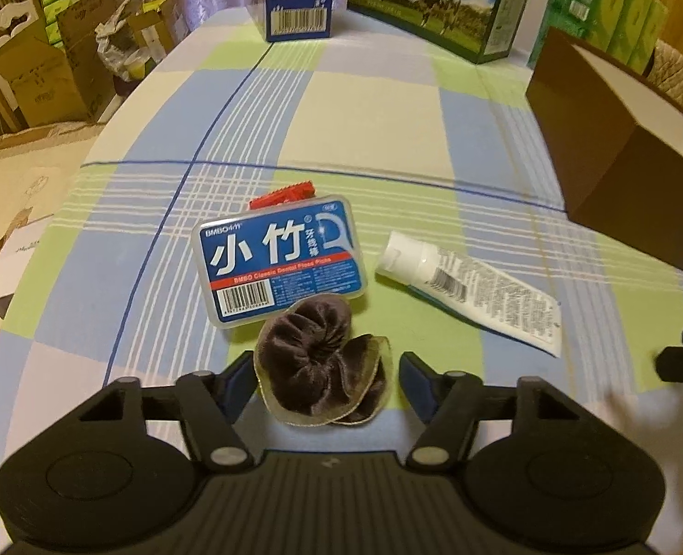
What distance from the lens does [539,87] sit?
336 millimetres

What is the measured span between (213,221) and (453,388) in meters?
0.13

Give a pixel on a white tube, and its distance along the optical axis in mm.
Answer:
(472, 291), 201 mm

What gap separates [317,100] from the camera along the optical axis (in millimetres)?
314

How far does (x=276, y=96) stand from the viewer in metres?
0.31

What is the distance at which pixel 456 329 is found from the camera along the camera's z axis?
20.2cm

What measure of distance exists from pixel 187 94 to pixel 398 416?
1.196 ft

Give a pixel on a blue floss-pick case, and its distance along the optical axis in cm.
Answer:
(279, 263), 16.8 cm

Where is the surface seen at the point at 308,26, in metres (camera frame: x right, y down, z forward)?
(-0.042, -0.342, 0.378)

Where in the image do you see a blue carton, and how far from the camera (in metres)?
[297, 7], 0.348 metres

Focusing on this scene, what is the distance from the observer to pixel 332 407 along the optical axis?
0.475 feet

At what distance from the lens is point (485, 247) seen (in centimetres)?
23.8

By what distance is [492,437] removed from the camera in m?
0.16

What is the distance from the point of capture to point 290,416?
14.4 cm

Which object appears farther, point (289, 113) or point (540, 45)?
point (540, 45)

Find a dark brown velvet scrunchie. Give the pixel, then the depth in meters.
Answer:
[322,358], 0.148 meters

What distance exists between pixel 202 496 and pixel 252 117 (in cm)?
31.5

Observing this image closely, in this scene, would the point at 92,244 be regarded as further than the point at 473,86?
No

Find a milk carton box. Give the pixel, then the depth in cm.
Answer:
[431, 16], 39.9 cm

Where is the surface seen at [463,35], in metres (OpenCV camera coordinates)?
(0.181, -0.352, 0.388)

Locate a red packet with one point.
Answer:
(284,194)

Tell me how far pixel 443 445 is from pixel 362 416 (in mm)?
97

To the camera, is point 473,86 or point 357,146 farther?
point 473,86
